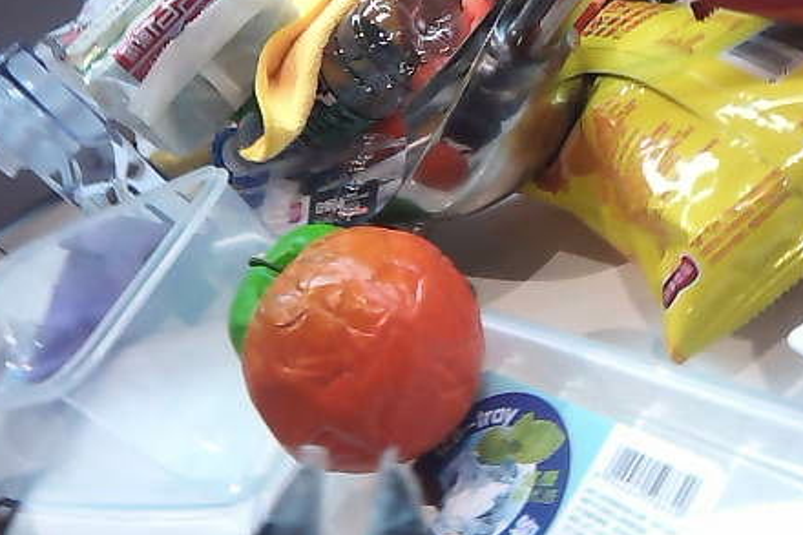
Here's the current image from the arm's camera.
(1) Straight-line distance, gripper fingertips to the scoop located at (x=499, y=108) in inches? Tell me briefly.
Solution: 8.8 in from the fingertips.
